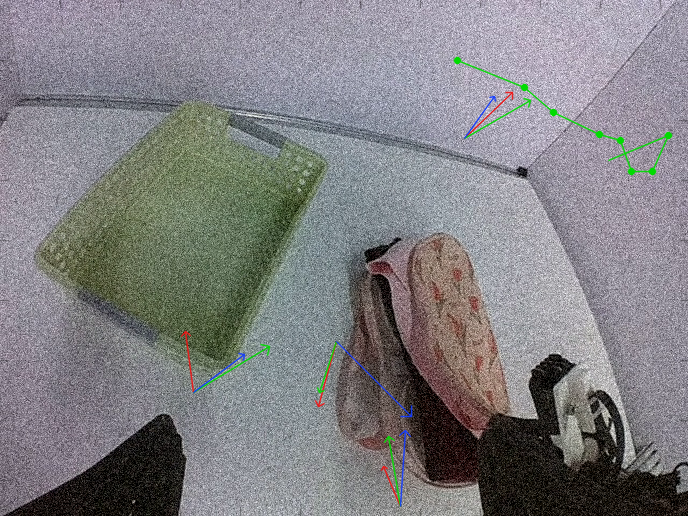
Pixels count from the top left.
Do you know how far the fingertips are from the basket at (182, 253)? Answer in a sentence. The distance from the fingertips to the basket at (182, 253) is 35.5 cm.
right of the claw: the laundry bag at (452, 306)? yes
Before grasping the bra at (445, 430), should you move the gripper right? yes
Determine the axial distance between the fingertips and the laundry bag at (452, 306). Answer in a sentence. In the gripper's forward direction, the gap from the tips to the laundry bag at (452, 306) measures 28.3 cm.
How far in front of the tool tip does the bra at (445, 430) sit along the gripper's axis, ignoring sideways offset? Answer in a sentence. In the pointing direction, the distance still to close between the jaws and the bra at (445, 430) is 16.7 cm.
